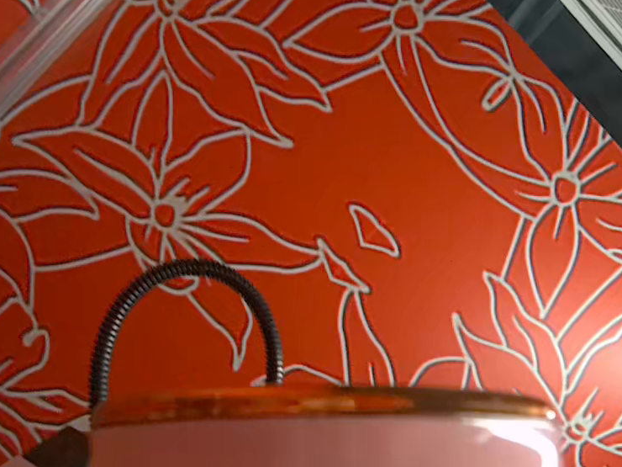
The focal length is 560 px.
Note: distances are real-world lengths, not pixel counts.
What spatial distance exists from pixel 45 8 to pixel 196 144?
22.0cm

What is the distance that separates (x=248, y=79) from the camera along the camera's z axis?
2.467 ft

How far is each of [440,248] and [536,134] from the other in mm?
189

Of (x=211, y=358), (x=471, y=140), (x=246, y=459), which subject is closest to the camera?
(x=246, y=459)

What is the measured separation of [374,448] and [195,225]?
26.96 inches

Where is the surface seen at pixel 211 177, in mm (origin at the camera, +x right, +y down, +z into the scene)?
(-123, -62, 735)

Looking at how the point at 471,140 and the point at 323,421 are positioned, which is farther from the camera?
the point at 471,140

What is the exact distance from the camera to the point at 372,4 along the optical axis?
77.2 cm

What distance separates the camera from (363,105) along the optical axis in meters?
0.755

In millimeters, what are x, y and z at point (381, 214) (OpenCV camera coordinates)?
(93, -19, 740)

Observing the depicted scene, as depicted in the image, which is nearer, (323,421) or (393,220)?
(323,421)

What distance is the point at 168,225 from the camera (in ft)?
2.377

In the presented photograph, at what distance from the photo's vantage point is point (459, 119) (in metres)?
0.760

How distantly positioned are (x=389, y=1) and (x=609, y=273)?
44.1 centimetres

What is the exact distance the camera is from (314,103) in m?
0.753

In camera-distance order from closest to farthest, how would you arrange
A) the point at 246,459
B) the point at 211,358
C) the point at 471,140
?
the point at 246,459 → the point at 211,358 → the point at 471,140

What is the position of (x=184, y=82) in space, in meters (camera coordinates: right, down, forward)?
(-0.156, -0.171, 0.747)

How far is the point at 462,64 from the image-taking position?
768 mm

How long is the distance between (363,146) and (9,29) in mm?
431

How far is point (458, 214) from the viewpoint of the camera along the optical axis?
0.745m

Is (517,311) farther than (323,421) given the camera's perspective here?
Yes

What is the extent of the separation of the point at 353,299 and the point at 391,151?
186 millimetres

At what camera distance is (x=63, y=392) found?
2.275 feet
